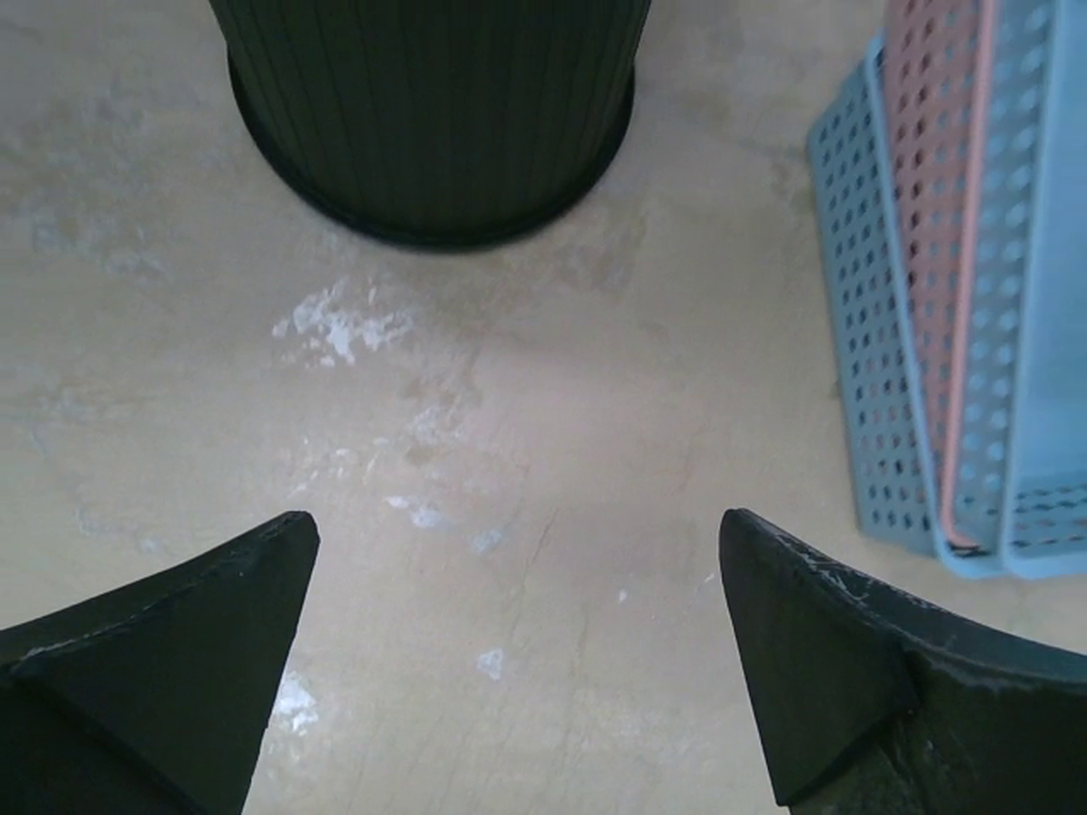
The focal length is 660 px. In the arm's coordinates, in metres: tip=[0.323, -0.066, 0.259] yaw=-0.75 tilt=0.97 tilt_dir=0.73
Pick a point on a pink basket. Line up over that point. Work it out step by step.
Pink basket: at (938, 50)
Going straight down, the gripper lands at: (477, 510)
Error right in the image ≈ 0.206 m
Error up in the image ≈ 0.214 m
Image right, in the arm's axes = (cos(yaw), sin(yaw)) = (cos(-0.75), sin(-0.75)) = (0.732, -0.682)
Image up, in the arm's axes = (-sin(yaw), cos(yaw)) = (0.682, 0.732)
Move = error right × image right + error up × image up = 0.206 × (0.732, -0.682) + 0.214 × (0.682, 0.732) = (0.297, 0.016) m
Target = tip + move = (0.323, -0.066) + (0.297, 0.016) = (0.620, -0.050) m
Distance to move = √(0.297² + 0.016²) = 0.297 m
Lined up to begin with (within 0.02 m)? 0.297 ≥ 0.02, so no
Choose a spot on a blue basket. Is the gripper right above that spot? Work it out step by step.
Blue basket: at (846, 140)
Going straight down, the gripper lands at: (477, 510)
Error right in the image ≈ 0.209 m
Error up in the image ≈ 0.214 m
Image right, in the arm's axes = (cos(yaw), sin(yaw)) = (cos(-0.75), sin(-0.75)) = (0.732, -0.682)
Image up, in the arm's axes = (-sin(yaw), cos(yaw)) = (0.682, 0.732)
Move = error right × image right + error up × image up = 0.209 × (0.732, -0.682) + 0.214 × (0.682, 0.732) = (0.299, 0.014) m
Target = tip + move = (0.323, -0.066) + (0.299, 0.014) = (0.622, -0.052) m
Distance to move = √(0.299² + 0.014²) = 0.299 m
Lined up (within 0.02 m)? 0.299 ≥ 0.02, so no
